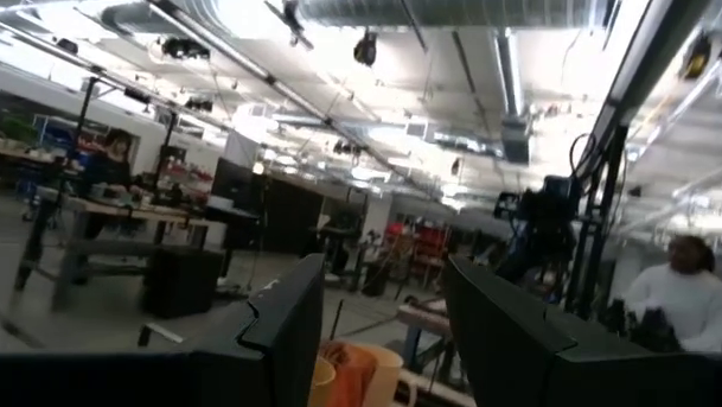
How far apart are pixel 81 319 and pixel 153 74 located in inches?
154.54

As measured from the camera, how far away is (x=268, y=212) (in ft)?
16.330

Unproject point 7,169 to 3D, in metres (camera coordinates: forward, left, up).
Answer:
(5.162, 4.858, 0.473)

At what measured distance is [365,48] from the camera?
12.733ft

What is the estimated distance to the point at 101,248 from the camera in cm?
336.3

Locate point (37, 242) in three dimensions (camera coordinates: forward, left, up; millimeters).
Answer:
(3327, 2873, -347)

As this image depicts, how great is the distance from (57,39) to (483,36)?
569.6cm

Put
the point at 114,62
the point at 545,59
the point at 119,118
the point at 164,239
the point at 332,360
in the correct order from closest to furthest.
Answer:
the point at 332,360, the point at 545,59, the point at 164,239, the point at 119,118, the point at 114,62

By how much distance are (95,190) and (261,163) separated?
245.0 cm

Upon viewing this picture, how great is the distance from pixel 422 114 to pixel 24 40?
554.8 cm

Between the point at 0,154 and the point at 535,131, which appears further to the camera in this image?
the point at 0,154

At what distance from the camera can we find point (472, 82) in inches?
169.86

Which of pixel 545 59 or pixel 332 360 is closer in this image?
pixel 332 360

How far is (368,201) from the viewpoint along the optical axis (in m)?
5.704

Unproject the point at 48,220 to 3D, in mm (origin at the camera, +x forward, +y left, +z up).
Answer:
(3349, 2793, -148)

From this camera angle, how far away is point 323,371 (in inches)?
15.84

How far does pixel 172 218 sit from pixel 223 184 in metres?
1.060

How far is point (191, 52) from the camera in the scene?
5.051 metres

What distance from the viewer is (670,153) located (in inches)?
167.09

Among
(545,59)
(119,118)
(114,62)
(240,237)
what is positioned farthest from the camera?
(114,62)

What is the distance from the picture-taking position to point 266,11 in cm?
318.1

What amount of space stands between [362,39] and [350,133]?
6.374 feet

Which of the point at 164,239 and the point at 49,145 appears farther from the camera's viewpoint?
the point at 49,145
